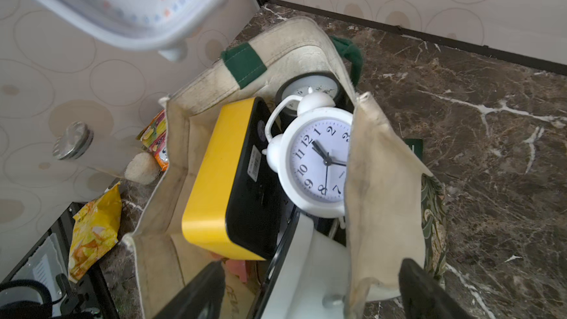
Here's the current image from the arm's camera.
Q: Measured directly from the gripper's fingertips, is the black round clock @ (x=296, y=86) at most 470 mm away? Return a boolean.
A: True
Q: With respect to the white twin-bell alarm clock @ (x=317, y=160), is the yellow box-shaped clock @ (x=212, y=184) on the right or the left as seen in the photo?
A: Left.
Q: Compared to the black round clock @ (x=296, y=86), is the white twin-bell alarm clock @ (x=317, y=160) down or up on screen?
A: Down.
